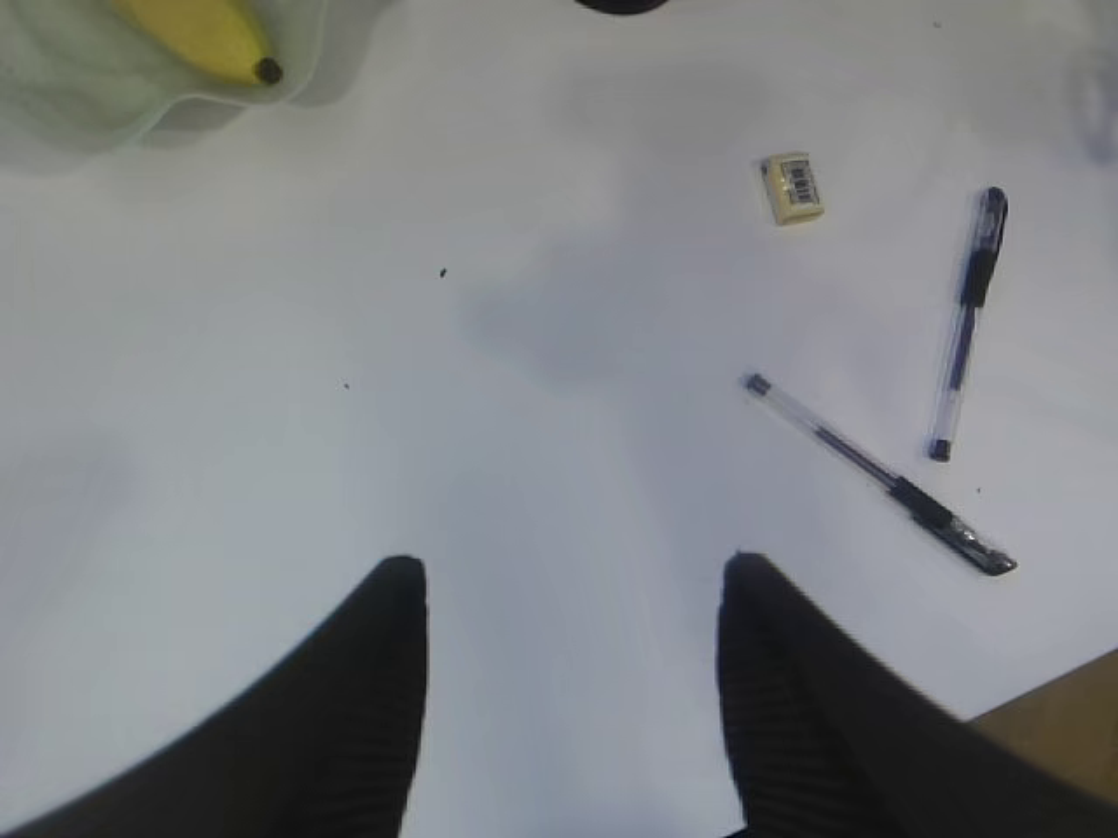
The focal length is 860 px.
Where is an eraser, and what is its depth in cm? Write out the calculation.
Position in the image: (792, 189)
Opposite edges: (780, 154), (801, 222)
Size in the image = sqrt((801 - 780)^2 + (222 - 154)^2) = 71 px
True size ≈ 3.5 cm
Depth = focal length * true size / size in the image = 860 * 3.5 / 71 = 42.4 cm
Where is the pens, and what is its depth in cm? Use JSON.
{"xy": [876, 472], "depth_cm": 40.4}
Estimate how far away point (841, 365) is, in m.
0.415
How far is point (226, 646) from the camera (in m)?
0.330
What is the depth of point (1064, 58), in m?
0.489
